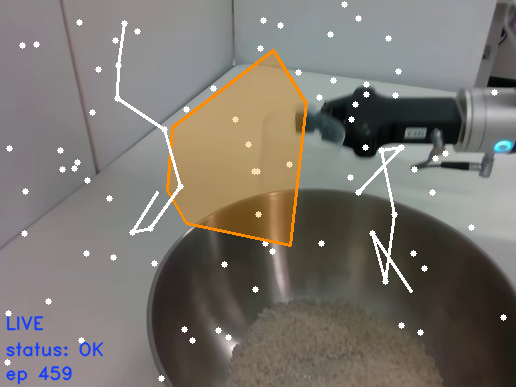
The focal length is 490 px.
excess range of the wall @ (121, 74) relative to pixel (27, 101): 12.2 cm
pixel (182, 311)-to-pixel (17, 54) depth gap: 10.2 cm
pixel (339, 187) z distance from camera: 54.8 cm
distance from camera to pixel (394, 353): 35.7 cm
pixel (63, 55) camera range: 48.0 cm
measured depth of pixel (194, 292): 34.1 cm
